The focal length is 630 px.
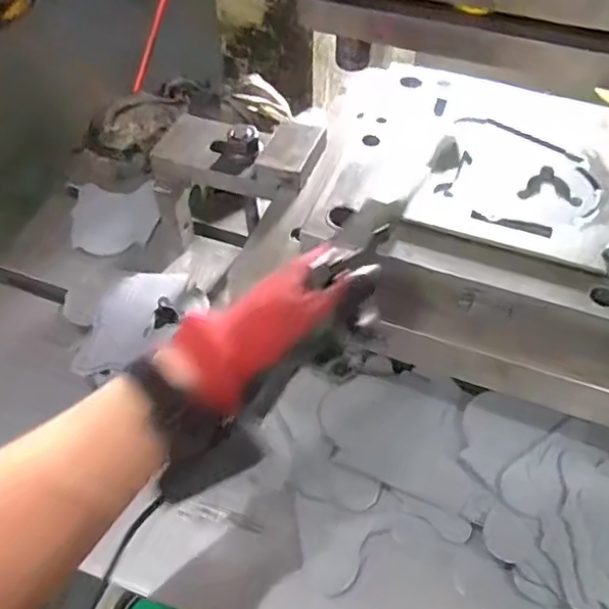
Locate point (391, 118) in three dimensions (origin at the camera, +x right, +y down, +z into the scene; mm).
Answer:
(89, -190, 636)

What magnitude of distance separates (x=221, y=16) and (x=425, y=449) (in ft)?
2.27

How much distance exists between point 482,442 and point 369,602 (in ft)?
0.57

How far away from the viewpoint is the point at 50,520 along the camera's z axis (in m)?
0.32

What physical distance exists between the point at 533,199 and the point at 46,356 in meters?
0.54

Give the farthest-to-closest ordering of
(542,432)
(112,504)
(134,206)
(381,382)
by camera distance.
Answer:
(134,206), (381,382), (542,432), (112,504)

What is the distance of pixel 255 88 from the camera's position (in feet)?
2.74

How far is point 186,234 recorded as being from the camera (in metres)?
0.79

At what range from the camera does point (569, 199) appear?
1.831 feet

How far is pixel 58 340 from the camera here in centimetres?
71.2

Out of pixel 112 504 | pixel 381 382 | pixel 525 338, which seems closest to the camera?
pixel 112 504

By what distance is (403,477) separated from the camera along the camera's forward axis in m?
0.58

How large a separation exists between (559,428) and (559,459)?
42mm

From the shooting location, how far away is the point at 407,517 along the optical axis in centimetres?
56.5

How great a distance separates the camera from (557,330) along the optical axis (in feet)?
1.66

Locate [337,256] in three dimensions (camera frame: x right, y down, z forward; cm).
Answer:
(2.2, -3.1, 41.2)

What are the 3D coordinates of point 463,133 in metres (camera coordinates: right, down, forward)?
(0.157, -0.169, 0.617)

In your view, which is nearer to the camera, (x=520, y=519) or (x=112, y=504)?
(x=112, y=504)

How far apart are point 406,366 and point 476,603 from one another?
23.2 centimetres

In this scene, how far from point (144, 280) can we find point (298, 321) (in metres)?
0.38

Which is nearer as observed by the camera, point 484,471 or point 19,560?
point 19,560

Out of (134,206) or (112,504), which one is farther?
(134,206)

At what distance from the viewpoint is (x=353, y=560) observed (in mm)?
555
